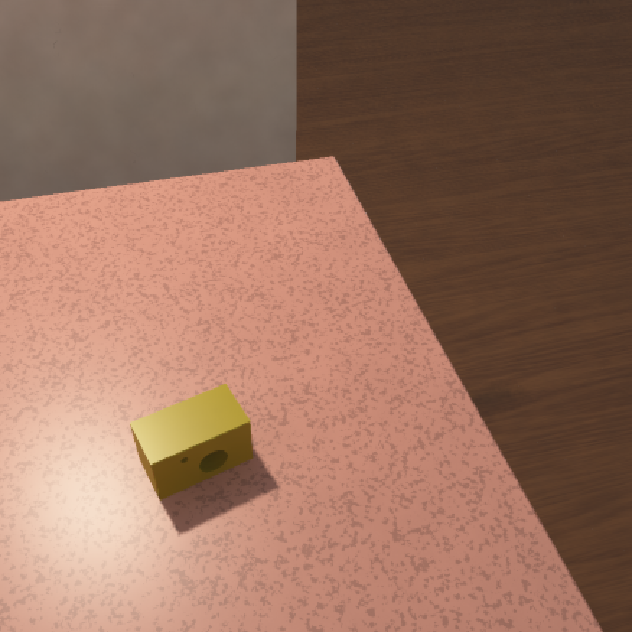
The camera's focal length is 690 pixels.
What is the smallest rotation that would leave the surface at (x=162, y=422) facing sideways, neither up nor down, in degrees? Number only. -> 90
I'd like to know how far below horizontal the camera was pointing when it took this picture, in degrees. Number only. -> 43
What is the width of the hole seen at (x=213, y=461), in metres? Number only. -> 0.018
